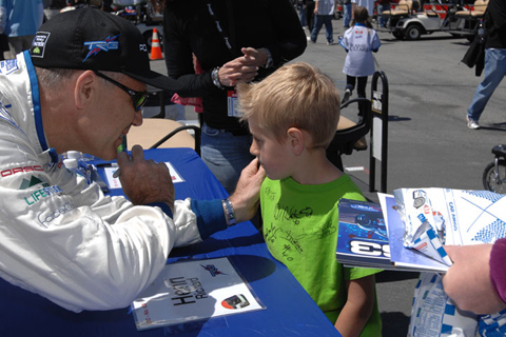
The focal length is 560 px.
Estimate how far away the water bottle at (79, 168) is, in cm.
240.8
